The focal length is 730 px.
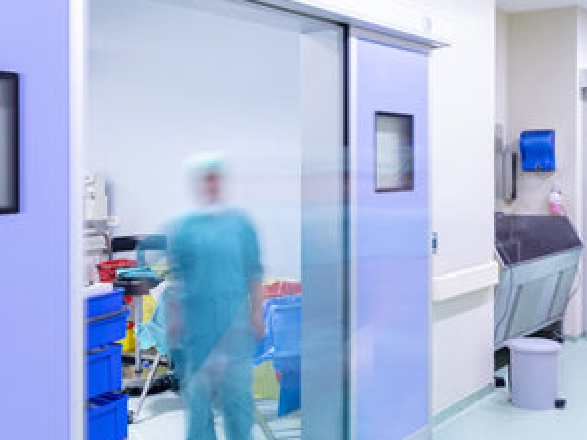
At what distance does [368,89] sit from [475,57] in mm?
1221

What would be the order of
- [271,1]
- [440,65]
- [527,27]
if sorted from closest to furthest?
[271,1], [440,65], [527,27]

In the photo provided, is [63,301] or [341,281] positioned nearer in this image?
[63,301]

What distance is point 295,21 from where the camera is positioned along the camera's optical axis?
271 cm

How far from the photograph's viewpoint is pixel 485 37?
3981 millimetres

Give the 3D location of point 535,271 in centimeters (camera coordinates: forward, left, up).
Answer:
(453, -154, -33)

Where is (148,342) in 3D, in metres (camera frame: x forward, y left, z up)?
(1.80, 0.34, -0.29)

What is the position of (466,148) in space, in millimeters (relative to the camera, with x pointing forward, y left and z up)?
(3838, -930, 384)

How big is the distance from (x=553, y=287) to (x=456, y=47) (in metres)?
1.98

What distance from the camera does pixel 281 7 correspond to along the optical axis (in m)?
2.54

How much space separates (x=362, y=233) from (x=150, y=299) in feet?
4.38

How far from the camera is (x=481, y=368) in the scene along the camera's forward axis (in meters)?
4.10

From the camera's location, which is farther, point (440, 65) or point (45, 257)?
point (440, 65)

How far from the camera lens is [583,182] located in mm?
5243

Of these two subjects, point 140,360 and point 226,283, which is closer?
point 226,283

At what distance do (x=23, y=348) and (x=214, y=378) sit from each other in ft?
2.88

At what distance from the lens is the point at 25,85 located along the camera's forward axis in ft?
5.77

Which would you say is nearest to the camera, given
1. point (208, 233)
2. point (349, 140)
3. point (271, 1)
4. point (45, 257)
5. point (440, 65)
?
point (208, 233)

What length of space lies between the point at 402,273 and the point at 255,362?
201 centimetres

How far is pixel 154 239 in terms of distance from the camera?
97 cm

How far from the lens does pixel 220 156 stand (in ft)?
3.36

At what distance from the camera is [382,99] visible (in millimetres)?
3038

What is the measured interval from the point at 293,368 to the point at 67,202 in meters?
0.69
